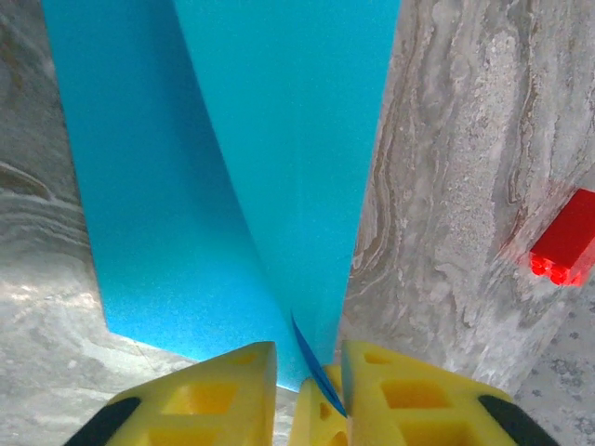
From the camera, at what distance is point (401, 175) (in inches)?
6.30

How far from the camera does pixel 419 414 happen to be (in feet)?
0.190

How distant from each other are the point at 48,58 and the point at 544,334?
1.983 ft

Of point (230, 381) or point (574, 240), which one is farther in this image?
point (574, 240)

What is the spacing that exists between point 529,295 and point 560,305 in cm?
16.4

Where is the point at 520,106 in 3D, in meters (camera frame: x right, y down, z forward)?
(0.120, -0.064, 0.198)

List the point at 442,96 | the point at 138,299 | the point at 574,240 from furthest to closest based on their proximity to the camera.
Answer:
the point at 574,240 → the point at 442,96 → the point at 138,299

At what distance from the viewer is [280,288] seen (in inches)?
5.01

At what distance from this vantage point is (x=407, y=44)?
0.131 m

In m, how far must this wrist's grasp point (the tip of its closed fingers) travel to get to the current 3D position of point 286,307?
0.041

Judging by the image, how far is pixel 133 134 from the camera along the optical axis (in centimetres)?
8.3

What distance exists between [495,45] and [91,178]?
0.563 ft

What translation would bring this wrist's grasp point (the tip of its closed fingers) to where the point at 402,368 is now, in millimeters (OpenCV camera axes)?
(19, -6, -20)

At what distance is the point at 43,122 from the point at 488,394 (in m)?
0.104

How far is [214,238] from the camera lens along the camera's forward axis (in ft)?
0.341

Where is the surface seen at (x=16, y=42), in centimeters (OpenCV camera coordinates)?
(-5.6, -3.5, 7.0)

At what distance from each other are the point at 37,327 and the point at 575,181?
0.375 meters

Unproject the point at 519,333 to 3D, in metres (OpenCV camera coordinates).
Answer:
(0.248, 0.125, 0.412)

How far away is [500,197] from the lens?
231 mm

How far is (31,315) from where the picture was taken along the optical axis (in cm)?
9.3

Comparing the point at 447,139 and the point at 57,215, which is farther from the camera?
the point at 447,139

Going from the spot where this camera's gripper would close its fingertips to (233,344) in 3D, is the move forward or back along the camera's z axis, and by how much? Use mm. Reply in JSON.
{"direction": "forward", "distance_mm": 35}

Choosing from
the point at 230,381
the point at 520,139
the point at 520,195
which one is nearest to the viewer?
the point at 230,381

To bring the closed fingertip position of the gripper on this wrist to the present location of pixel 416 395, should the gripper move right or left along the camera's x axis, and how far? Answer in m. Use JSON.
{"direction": "right", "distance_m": 0.021}

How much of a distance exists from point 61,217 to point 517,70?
0.205 m

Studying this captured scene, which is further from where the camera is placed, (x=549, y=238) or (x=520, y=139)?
(x=549, y=238)

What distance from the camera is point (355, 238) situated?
155 mm
